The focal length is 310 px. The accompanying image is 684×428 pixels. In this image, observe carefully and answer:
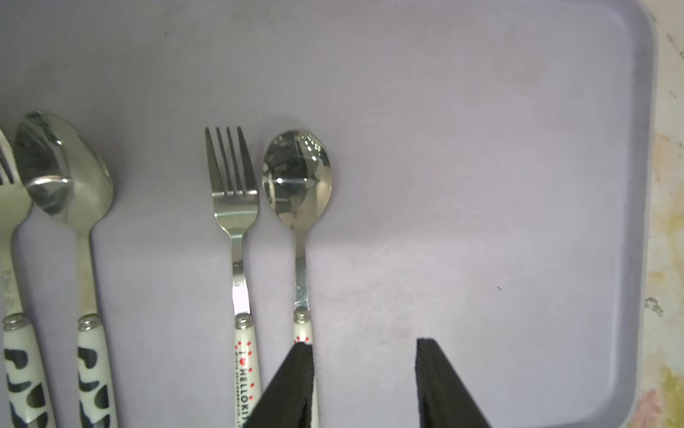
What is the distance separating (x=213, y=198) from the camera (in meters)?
0.17

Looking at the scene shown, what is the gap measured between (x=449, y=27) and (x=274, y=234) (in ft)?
0.50

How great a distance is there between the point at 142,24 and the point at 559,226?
0.26m

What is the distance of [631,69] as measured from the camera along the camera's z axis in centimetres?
17.5

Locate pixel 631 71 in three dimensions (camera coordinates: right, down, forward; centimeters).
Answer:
(18.5, -8.5, 17.5)

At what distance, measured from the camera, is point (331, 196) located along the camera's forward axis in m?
0.18

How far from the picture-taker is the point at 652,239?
0.20 m

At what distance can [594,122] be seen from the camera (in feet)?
0.59

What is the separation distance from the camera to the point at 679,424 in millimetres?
214

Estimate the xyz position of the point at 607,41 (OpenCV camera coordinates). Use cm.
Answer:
(16.8, -10.2, 17.2)

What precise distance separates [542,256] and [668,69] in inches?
5.71

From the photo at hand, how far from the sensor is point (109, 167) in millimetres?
168

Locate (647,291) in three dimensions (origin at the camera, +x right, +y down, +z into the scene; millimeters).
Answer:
(210, 50, 199)

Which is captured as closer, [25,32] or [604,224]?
[25,32]

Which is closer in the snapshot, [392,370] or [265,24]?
[265,24]

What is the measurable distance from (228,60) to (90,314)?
143 millimetres

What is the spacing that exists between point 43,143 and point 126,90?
0.135ft

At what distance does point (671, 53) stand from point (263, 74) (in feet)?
0.86

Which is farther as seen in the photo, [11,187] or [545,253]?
[545,253]

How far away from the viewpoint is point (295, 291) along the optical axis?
18.2cm

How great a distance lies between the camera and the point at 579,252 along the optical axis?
0.624 ft
